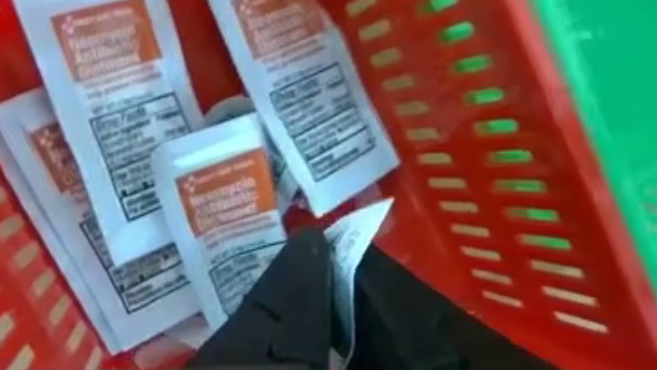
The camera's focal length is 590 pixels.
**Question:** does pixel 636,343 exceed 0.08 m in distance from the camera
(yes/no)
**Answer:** Yes.

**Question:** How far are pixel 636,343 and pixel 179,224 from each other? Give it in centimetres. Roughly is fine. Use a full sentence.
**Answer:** The distance of pixel 636,343 from pixel 179,224 is about 10 cm.

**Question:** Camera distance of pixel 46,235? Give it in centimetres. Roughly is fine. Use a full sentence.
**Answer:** Pixel 46,235 is at a depth of 13 cm.

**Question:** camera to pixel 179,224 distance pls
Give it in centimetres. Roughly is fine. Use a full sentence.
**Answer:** Pixel 179,224 appears at a camera distance of 13 cm.

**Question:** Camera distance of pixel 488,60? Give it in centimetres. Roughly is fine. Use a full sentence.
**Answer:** Looking through the camera, pixel 488,60 is about 11 cm away.

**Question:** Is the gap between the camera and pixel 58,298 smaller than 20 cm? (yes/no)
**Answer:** Yes.

